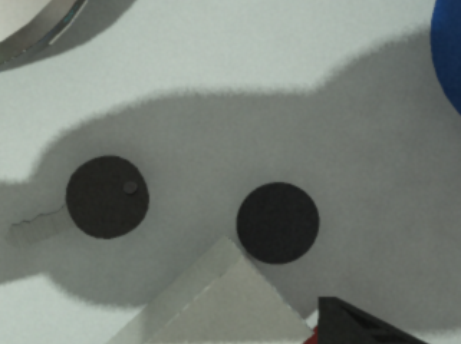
> how far left-right is the coin relative to the hand
Use cm. Answer in a sentence.
I'd say 5.3 centimetres to the right.
> Up or down, and how much, to bring the fingers in line with the coin in the wrist camera picture, in cm? Tell me briefly.
Around 1.6 centimetres up, I think.
> To aim at the key, where should the TCP go, across and up or down, in cm? Reply in plain English.
0.1 centimetres to the right and 2.2 centimetres up, then it's aligned.
> How far does the hand need to go straight ahead to be even with the coin, in cm? Tell me briefly.
4.2 centimetres in the pointing direction.
